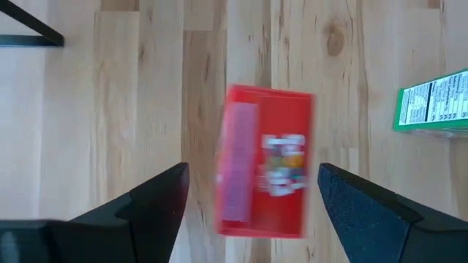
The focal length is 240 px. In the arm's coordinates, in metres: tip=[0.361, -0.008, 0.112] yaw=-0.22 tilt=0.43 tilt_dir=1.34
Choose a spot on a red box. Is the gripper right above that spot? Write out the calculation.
Red box: pixel (265, 161)
Going straight down, the gripper lands at: (257, 174)
Error right in the image ~ 0.003 m
Error up in the image ~ 0.006 m
Image right, in the arm's axes = (cos(yaw), sin(yaw)) = (cos(-0.22), sin(-0.22)) = (0.976, -0.218)
Image up, in the arm's axes = (-sin(yaw), cos(yaw)) = (0.218, 0.976)
Move = error right * image right + error up * image up = 0.003 * (0.976, -0.218) + 0.006 * (0.218, 0.976) = (0.004, 0.005) m
Target = tip + move = (0.361, -0.008) + (0.004, 0.005) = (0.365, -0.003) m
Distance to move = sqrt(0.004**2 + 0.005**2) = 0.006 m
Lined up (within 0.02 m)? 0.006 < 0.02, so yes
